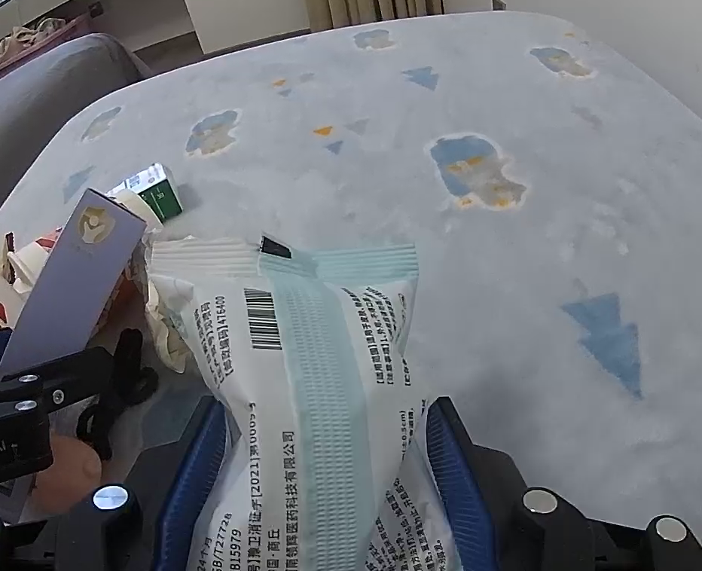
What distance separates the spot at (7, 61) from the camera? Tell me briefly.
The spot at (7, 61) is at a depth of 1606 millimeters.

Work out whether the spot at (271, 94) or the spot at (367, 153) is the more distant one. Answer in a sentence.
Between the spot at (367, 153) and the spot at (271, 94), the one that lies farther from the camera is the spot at (271, 94).

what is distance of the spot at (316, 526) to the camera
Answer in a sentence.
Seen from the camera, the spot at (316, 526) lies at a depth of 79 millimeters.

